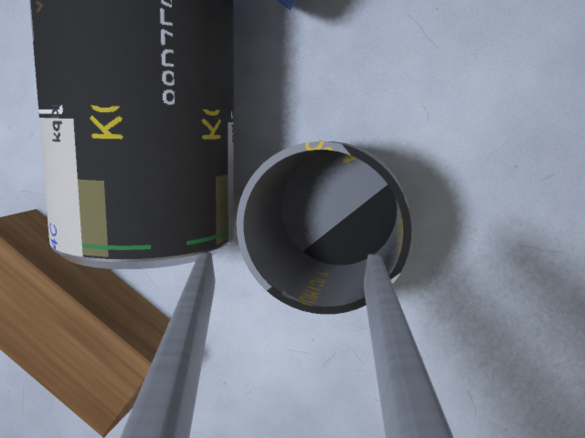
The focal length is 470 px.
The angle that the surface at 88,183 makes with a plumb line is 87°.
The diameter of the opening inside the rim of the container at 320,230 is 5.9 centimetres.
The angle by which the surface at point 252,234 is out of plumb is 2°.
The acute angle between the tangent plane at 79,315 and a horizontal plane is 1°.
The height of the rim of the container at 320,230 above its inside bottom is 4.6 centimetres.
